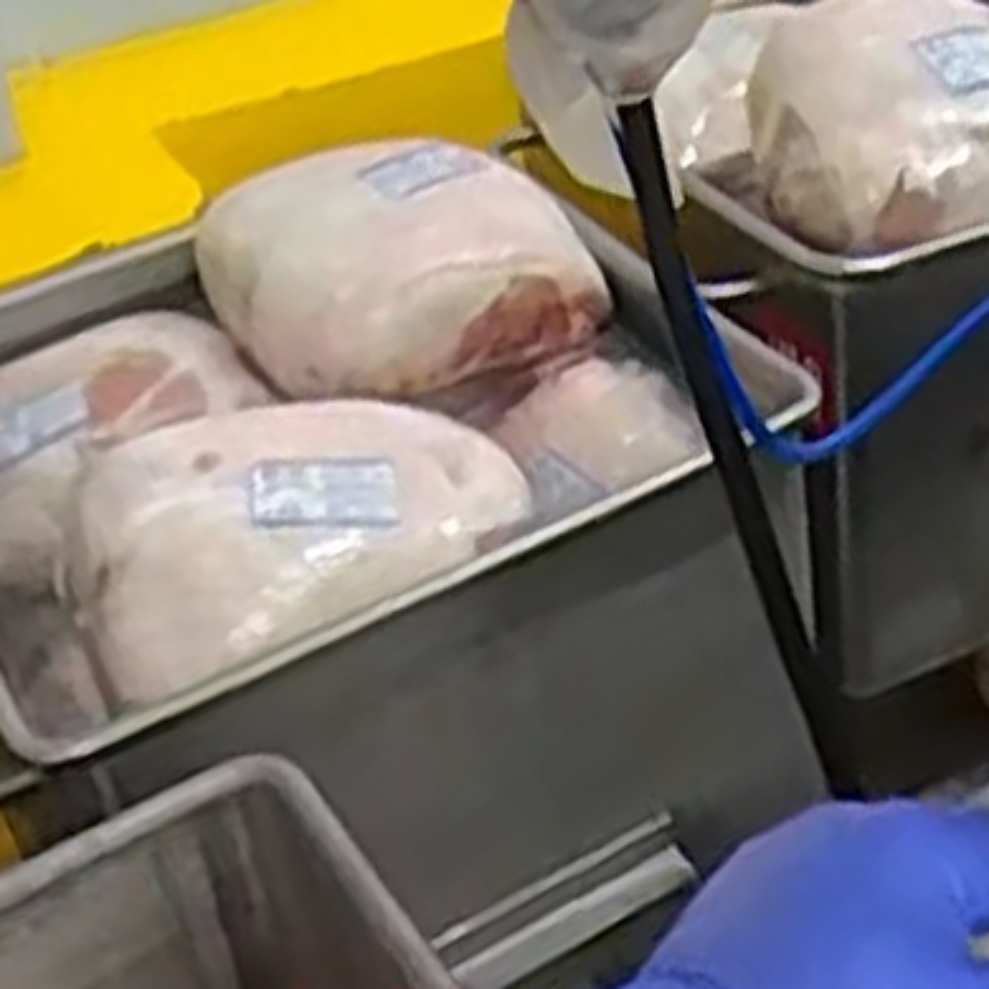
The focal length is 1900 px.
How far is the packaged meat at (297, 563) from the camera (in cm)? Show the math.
Endpoints: (74, 624), (483, 433)
Real span: about 33.4 cm
Span in pixels = sqrt((483 - 74)^2 + (624 - 433)^2) = 451 px
Depth = focal length * real span / span in pixels = 1900 * 33.4 / 451 = 140.7 cm
